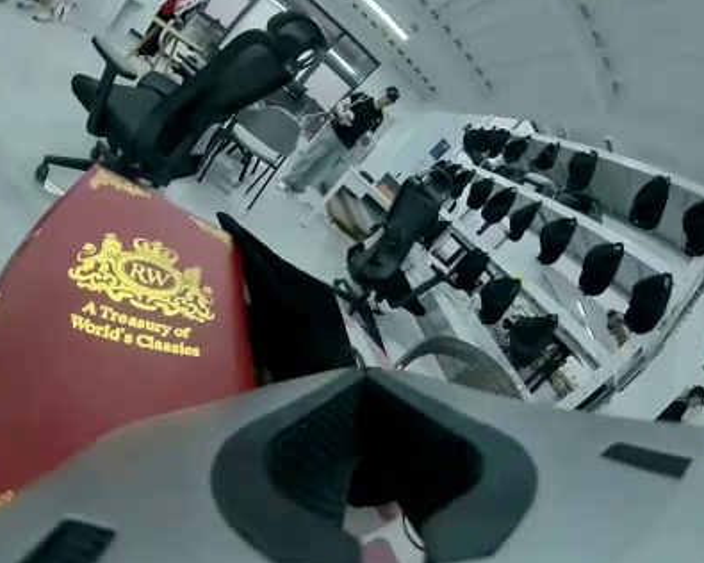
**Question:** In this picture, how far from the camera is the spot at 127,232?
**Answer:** About 7 in from the camera.

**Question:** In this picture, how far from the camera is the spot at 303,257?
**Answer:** About 84 in from the camera.

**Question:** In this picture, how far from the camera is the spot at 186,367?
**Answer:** About 6 in from the camera.

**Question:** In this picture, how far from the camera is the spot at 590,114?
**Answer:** About 70 in from the camera.

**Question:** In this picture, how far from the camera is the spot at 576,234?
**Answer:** About 46 in from the camera.

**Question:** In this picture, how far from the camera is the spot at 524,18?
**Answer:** About 57 in from the camera.

